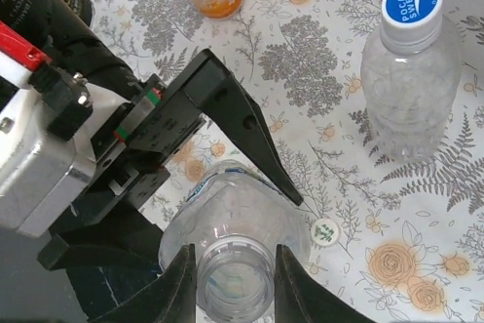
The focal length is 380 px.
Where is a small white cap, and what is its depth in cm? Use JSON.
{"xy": [412, 16], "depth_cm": 19.1}
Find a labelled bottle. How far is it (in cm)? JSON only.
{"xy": [412, 57], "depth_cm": 21.5}
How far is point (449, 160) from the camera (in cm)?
36.8
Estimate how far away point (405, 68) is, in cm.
22.3
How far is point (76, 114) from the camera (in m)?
0.13
